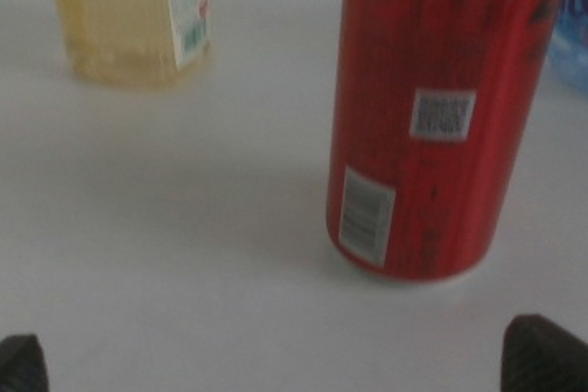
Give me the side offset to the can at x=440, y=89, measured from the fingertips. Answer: 4.3 cm to the right
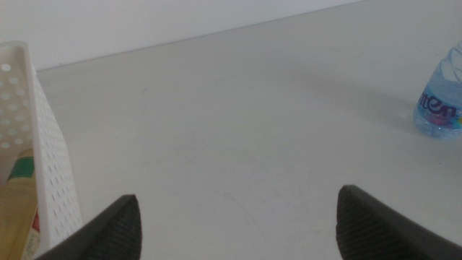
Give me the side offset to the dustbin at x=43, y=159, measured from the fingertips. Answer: 13.9 cm to the left
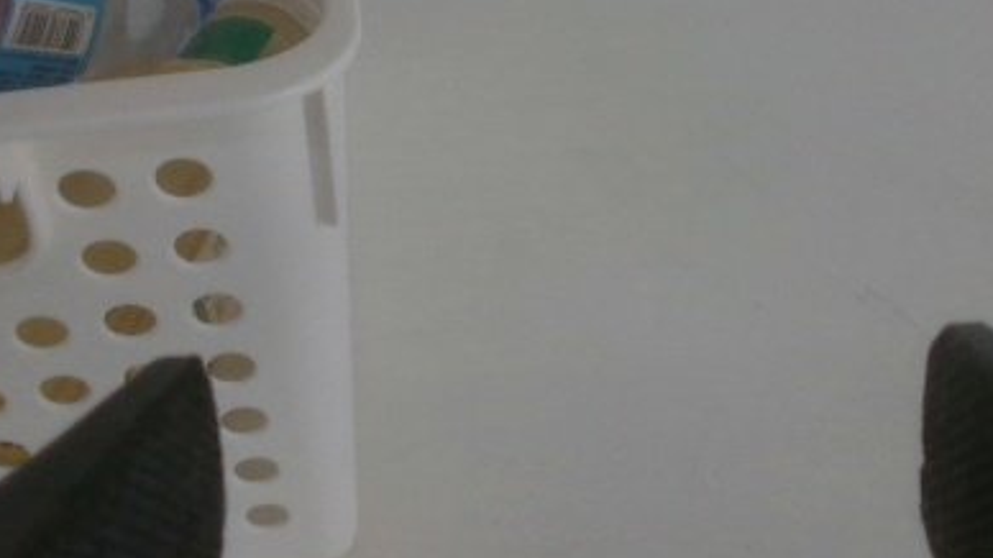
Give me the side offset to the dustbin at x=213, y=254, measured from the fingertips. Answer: 6.2 cm to the left
